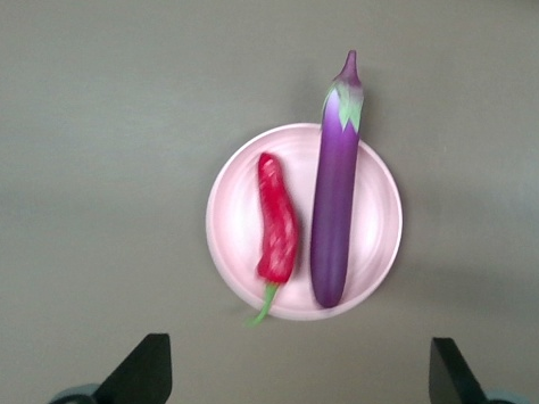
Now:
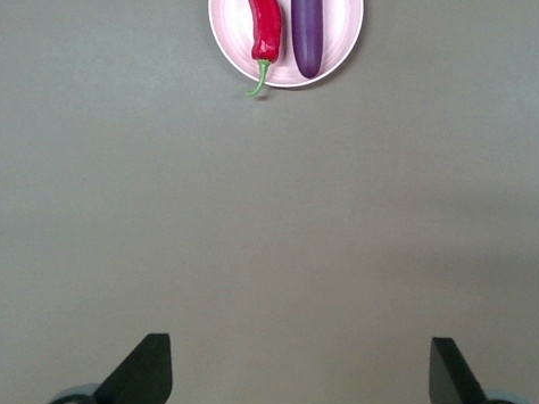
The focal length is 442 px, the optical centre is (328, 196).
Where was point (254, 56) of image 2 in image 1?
[259, 274]
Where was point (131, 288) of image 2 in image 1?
out of view
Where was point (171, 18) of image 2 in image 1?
[161, 211]
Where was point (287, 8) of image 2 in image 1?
[306, 219]
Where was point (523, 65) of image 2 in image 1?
out of view
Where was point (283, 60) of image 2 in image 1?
[296, 277]
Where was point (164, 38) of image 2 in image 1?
[150, 233]
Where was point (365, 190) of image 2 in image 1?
out of view
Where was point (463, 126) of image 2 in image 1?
[511, 372]
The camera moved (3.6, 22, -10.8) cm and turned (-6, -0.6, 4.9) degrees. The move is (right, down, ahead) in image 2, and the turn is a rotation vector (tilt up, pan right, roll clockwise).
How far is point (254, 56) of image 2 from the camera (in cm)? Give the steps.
In image 1: (259, 274)
Lens distortion: small
With the camera's turn undone = (259, 274) rotated by (6, 0.6, -4.9) degrees = (269, 232)
Disparity in y = 232 − 56 = 176 px
Pixels from centre = 232 − 196 = 36 px
Depth = (focal length × move down − pixels from centre × move ahead) ÷ disparity = (442 × 22 − 36 × (-10.8)) ÷ 176 = (9724 − (-388.8)) ÷ 176 = 10112.8 ÷ 176 = 57.5 cm
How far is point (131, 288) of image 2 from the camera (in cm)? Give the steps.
In image 1: out of view, so can't triangulate
Depth by eye ≈ 64.7 cm
